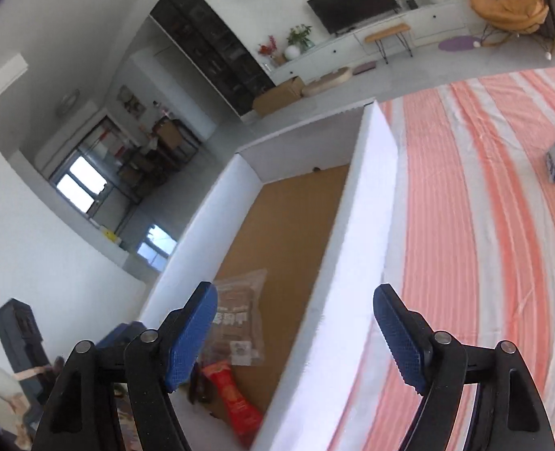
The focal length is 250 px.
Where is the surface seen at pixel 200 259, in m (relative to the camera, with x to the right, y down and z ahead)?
(-0.131, 0.058, 0.408)

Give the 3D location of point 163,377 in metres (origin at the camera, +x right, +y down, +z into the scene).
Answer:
(-0.036, 0.047, 0.061)

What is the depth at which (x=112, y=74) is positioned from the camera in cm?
324.8

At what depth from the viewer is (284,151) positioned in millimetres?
414

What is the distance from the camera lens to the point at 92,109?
3.87m

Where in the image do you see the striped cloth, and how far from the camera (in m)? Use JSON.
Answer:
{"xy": [477, 235], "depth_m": 0.188}

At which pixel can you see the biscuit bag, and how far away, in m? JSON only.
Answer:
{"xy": [239, 316], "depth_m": 0.303}

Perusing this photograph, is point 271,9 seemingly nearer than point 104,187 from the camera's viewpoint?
Yes

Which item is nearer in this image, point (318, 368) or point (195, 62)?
point (318, 368)

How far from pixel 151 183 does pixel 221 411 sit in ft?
16.14

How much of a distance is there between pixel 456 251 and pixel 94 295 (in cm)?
219.5

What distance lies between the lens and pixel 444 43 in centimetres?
148.8

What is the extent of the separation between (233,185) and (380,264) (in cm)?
31.6

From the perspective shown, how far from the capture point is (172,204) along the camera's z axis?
3038 millimetres

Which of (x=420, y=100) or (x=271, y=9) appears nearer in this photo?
(x=420, y=100)

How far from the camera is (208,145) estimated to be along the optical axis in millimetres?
3864

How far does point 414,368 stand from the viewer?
0.209 ft

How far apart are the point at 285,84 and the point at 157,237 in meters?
2.26

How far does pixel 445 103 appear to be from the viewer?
0.33m
